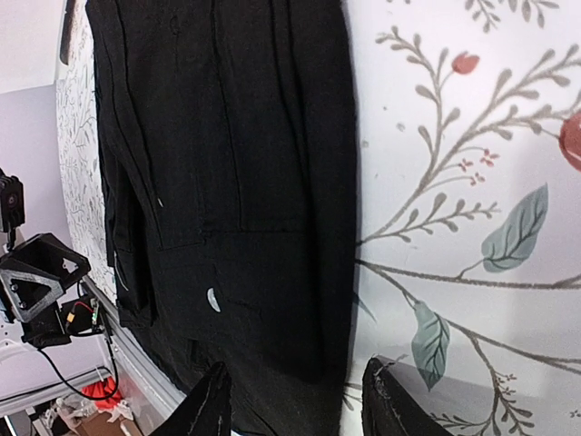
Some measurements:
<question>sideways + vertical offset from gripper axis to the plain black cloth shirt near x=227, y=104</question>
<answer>25 mm to the left, 79 mm up</answer>
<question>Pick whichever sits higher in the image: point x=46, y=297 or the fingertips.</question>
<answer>point x=46, y=297</answer>
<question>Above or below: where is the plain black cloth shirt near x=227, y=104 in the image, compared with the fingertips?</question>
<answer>above</answer>
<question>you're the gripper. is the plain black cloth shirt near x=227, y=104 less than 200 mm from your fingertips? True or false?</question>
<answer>true</answer>
